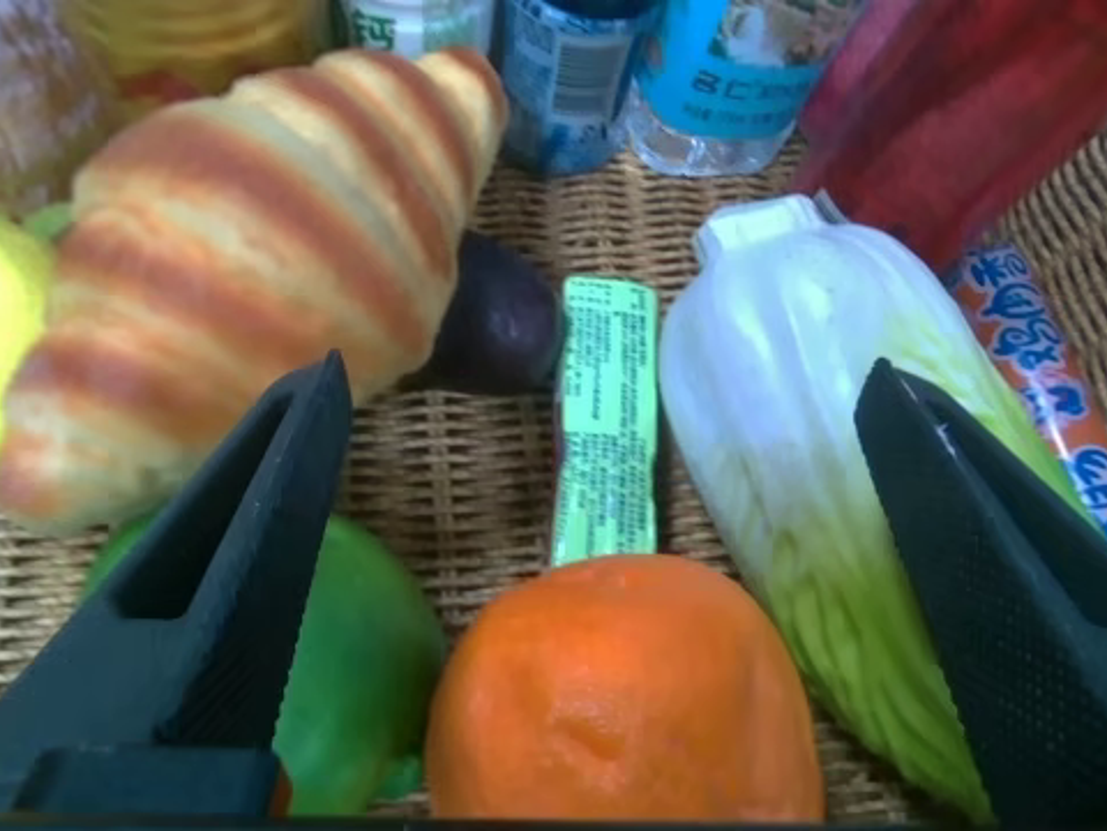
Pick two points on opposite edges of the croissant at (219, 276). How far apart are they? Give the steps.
Physical size ≈ 12.8 cm
Edges: (9, 382), (502, 135)
Apparent size = √((502 − 9)² + (382 − 135)²) = 551 px
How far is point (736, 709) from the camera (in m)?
0.120
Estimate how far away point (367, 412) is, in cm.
22.6
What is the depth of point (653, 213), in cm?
27.4
